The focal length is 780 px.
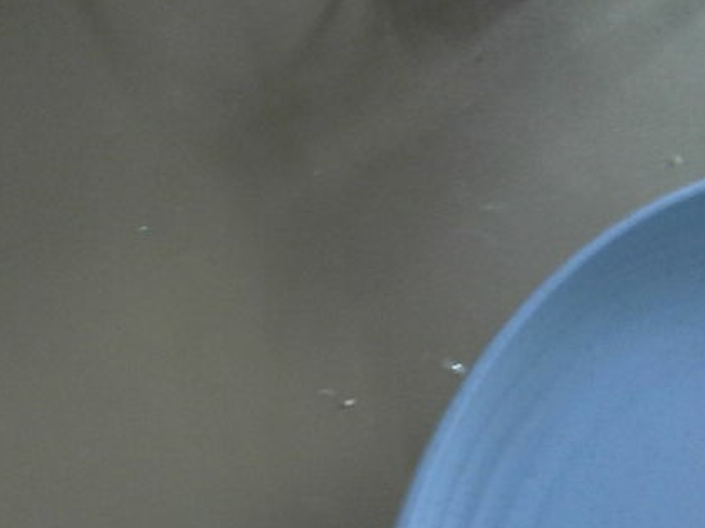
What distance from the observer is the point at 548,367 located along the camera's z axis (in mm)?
176

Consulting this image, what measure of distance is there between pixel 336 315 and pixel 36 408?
0.086 meters

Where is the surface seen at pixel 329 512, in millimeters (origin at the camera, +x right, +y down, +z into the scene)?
(-6, 70, 219)

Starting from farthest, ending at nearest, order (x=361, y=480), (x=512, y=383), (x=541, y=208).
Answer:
(x=541, y=208)
(x=361, y=480)
(x=512, y=383)

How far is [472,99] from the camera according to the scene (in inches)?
9.77

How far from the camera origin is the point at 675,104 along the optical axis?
0.889ft

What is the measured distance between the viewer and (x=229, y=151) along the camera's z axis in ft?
0.732

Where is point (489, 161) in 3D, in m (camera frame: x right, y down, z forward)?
(0.042, -0.032, 0.247)

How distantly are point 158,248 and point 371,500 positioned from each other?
0.308 feet

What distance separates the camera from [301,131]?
0.230 metres

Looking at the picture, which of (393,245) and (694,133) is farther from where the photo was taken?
(694,133)

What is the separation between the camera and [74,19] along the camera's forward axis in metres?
0.215

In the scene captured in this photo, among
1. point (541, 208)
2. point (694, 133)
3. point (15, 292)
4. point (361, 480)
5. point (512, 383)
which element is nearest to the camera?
point (512, 383)

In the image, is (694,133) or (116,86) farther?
(694,133)

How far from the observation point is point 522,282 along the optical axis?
0.246 meters

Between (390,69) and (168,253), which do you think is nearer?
(168,253)

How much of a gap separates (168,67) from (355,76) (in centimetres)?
5.5

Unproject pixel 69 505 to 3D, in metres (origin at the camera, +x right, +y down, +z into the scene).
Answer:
(-0.074, 0.063, 0.199)

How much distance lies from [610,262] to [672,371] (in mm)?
32

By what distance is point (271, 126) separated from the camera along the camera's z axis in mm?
228

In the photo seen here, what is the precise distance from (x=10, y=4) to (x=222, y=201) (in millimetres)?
77

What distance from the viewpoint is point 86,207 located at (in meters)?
0.210

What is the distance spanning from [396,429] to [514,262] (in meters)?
0.064
